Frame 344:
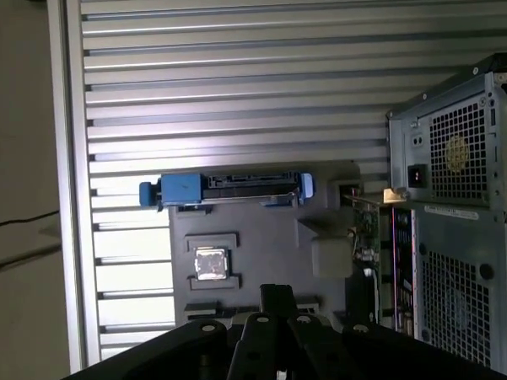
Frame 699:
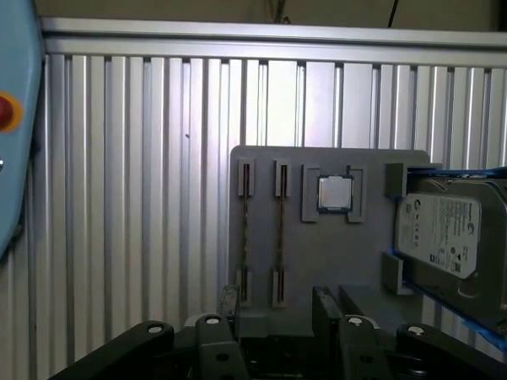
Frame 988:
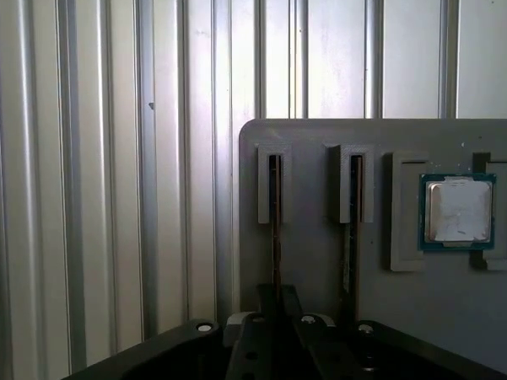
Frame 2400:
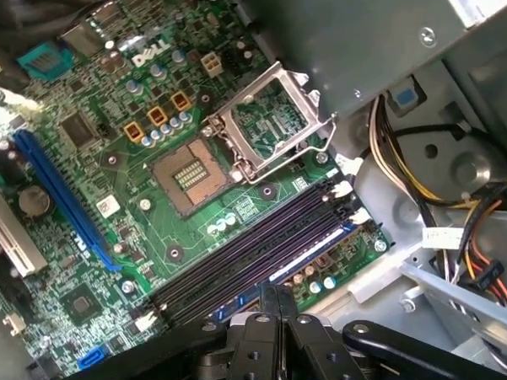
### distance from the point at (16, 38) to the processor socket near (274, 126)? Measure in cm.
The point at (16, 38) and the processor socket near (274, 126) sit about 15 cm from each other.

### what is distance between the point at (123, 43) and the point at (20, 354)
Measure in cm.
The point at (20, 354) lies at a distance from the point at (123, 43) of about 22 cm.

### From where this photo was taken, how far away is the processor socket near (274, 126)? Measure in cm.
The processor socket near (274, 126) appears at a camera distance of 22 cm.

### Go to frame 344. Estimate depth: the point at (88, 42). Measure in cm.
The point at (88, 42) is at a depth of 38 cm.

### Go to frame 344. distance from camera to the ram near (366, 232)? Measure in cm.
From the lens, the ram near (366, 232) is about 32 cm away.

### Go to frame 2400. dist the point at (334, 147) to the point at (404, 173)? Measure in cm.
Straight-line distance, the point at (334, 147) to the point at (404, 173): 5 cm.

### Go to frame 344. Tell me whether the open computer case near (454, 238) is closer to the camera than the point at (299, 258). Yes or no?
Yes.

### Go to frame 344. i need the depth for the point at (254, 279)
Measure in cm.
The z-distance from the camera to the point at (254, 279) is 37 cm.

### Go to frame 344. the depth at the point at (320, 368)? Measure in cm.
In camera coordinates, the point at (320, 368) has a depth of 8 cm.

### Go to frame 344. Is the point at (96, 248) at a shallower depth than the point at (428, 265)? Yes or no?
No.

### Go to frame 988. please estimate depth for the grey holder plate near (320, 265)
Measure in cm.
The camera is separated from the grey holder plate near (320, 265) by 17 cm.

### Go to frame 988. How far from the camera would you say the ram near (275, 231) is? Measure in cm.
The range from the camera to the ram near (275, 231) is 16 cm.

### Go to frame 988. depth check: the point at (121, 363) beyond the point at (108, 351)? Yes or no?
No.

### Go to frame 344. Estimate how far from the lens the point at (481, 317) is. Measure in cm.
The point at (481, 317) sits 24 cm from the camera.

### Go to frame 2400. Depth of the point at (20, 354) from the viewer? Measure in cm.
The point at (20, 354) appears at a camera distance of 22 cm.

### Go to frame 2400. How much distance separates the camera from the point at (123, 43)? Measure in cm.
The z-distance from the camera to the point at (123, 43) is 22 cm.

